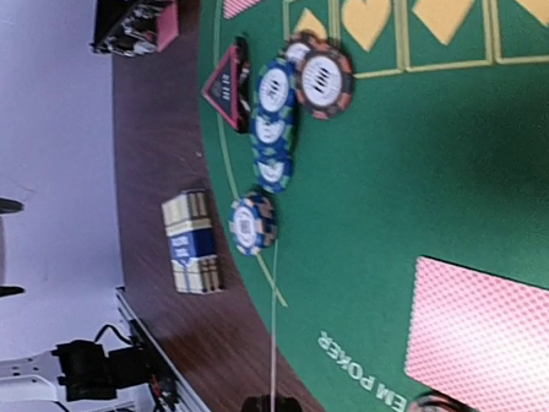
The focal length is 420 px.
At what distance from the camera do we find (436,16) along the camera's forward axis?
153mm

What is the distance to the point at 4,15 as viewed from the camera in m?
0.563

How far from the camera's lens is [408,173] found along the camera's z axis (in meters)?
0.180

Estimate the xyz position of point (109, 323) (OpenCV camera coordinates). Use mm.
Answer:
(-331, 238, 773)

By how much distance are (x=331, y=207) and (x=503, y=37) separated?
0.418ft

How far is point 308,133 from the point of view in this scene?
23.5 centimetres

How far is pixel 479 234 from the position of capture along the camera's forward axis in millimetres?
153

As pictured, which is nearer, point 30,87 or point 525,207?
point 525,207

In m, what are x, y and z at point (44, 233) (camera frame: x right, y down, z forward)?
(-0.417, 0.052, 0.677)

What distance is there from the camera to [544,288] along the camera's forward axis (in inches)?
5.11

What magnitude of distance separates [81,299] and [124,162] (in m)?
0.312

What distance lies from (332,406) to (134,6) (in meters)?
0.392

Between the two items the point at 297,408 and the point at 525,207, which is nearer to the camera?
the point at 297,408

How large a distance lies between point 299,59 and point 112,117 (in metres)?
0.575

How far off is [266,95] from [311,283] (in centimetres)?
11.8

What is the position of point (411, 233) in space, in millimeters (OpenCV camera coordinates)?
(62, 13, 182)

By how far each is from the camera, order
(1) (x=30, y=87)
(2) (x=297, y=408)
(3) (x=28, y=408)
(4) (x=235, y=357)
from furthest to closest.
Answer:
(3) (x=28, y=408) → (1) (x=30, y=87) → (4) (x=235, y=357) → (2) (x=297, y=408)

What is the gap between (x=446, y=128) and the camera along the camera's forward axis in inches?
6.29

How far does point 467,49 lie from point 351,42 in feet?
0.223

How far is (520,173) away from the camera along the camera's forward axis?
135 mm

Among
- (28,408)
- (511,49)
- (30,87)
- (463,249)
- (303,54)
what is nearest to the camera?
(511,49)

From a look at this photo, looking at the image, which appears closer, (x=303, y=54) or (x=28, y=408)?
(x=303, y=54)

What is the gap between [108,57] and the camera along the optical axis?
678 mm
